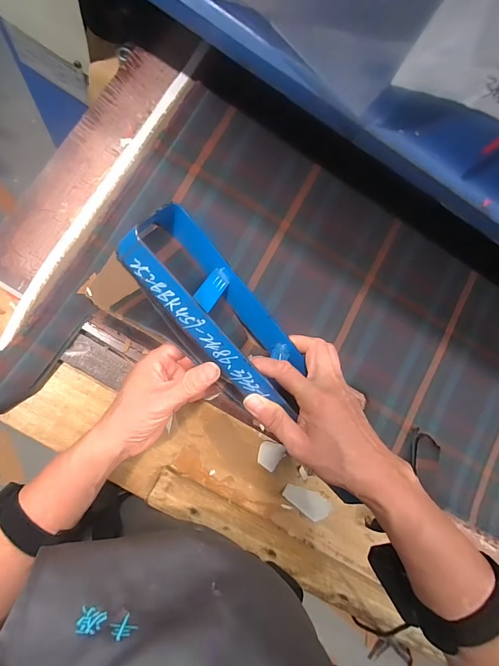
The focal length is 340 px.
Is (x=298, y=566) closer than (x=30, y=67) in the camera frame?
Yes

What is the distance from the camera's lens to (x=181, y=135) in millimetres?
418

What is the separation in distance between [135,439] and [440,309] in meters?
0.435

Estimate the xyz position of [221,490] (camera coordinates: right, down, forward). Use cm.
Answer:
(-3.8, 19.9, 43.0)

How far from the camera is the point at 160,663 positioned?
0.650 ft

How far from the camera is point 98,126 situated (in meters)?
0.404

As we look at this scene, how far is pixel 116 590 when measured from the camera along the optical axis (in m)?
0.236

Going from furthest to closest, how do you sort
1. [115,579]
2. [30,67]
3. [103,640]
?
1. [30,67]
2. [115,579]
3. [103,640]

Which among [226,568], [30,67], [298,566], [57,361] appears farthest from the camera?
[30,67]

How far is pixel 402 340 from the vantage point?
0.483 meters

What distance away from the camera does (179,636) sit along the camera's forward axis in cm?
21.7

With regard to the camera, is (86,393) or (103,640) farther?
(86,393)

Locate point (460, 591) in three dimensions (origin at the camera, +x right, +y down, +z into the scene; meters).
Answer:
(0.163, 0.202, 0.287)

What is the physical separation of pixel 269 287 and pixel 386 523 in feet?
0.889

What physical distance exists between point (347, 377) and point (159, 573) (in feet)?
1.027

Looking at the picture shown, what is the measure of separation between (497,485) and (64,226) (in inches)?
25.70

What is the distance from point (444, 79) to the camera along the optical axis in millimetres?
303

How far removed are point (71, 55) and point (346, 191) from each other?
0.437m

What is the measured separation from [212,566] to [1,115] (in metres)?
1.712

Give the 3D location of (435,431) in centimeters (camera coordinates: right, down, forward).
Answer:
(24.4, 12.9, 47.7)

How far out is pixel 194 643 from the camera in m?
0.214

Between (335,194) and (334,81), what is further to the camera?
(335,194)

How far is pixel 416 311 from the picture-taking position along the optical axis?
1.605 ft
